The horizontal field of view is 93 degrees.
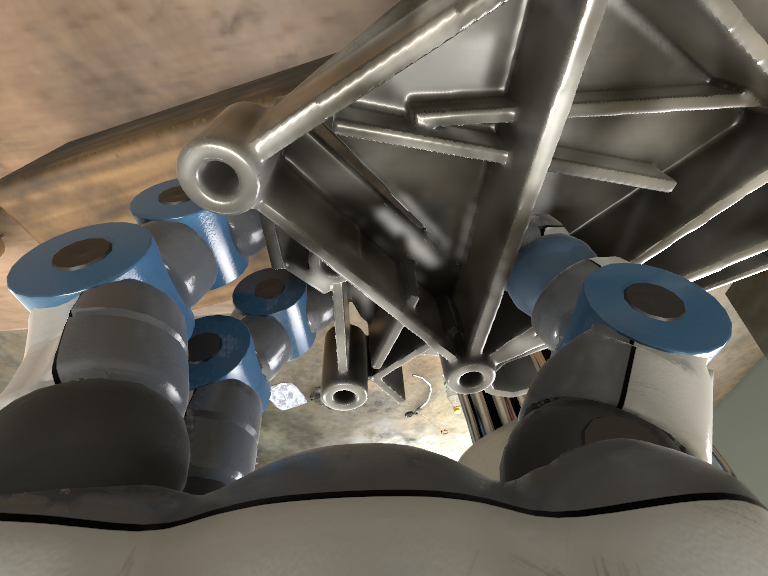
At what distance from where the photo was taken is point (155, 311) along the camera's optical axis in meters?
0.063

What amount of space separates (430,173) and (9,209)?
0.581 feet

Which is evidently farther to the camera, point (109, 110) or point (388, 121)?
point (109, 110)

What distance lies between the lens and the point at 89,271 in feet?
0.210

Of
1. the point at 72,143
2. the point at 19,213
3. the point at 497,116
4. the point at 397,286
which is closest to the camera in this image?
the point at 497,116

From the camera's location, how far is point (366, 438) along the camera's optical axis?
2.108 metres

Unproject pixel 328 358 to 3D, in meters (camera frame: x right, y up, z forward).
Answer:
(-0.020, -0.026, 0.135)

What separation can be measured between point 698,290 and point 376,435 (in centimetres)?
218.6

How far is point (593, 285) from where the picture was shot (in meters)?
0.079

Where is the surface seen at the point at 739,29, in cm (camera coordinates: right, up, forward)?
(6.8, 5.0, 7.1)

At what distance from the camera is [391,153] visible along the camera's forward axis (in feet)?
0.334

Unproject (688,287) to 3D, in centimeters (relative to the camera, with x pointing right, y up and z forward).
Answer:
(6.4, 0.0, 7.8)

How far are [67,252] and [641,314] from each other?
109mm

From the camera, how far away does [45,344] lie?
56mm

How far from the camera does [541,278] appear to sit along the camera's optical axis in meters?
0.091

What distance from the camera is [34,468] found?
0.039m

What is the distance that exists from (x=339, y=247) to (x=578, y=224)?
0.079 m

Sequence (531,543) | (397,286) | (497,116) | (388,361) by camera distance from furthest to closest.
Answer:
(388,361) → (397,286) → (497,116) → (531,543)

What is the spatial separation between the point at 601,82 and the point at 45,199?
0.205 metres

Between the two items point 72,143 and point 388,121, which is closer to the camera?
point 388,121

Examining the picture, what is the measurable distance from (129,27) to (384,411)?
194.1 centimetres

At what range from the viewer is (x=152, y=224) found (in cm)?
7.7

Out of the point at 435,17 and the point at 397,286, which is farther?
the point at 397,286
